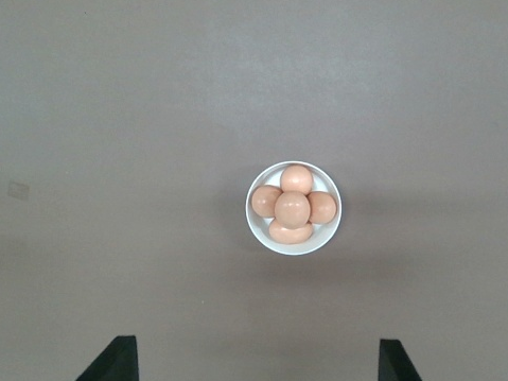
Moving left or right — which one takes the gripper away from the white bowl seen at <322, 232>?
Left.
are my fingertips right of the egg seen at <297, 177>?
Nope.
